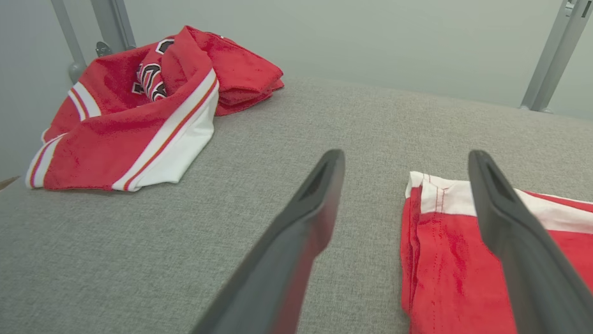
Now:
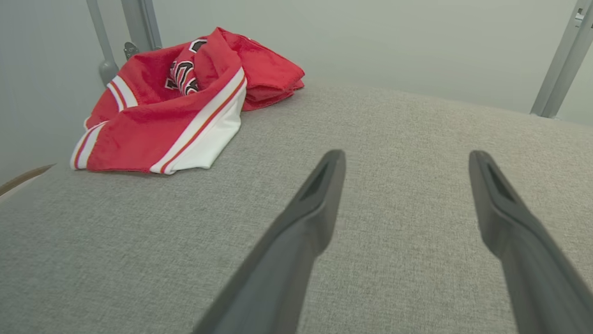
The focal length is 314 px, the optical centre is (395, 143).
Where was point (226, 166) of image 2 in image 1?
[197, 179]
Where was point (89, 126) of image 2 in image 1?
[47, 139]
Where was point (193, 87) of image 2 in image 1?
[160, 92]
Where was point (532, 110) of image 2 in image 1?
[522, 103]
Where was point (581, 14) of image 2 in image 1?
[571, 3]
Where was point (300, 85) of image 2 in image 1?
[279, 86]
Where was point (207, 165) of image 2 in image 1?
[175, 179]
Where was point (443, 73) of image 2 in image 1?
[432, 67]
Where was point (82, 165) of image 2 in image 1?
[38, 183]
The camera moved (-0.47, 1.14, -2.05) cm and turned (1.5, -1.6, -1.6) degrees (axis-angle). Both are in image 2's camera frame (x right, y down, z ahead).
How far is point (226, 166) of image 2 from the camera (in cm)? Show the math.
Same point in image 1: (197, 179)
Lens distortion: small
Corrected for the turn = (197, 179) rotated by (-1.5, 1.6, 1.6) degrees = (207, 181)
Parallax in x = 207 − 226 = -19 px
Pixels from centre = 207 − 395 = -188 px
Depth = (focal length × move right − pixels from centre × move ahead) ÷ parallax = (314 × (-0.47) − (-188) × (-2.05)) ÷ (-19) = (-147.58 − 385.4) ÷ (-19) = -532.98 ÷ (-19) = 28.1 cm
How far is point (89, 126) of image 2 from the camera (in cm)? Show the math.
Same point in image 1: (47, 139)
Lens distortion: too large to triangulate
Estimated depth ≈ 28.7 cm
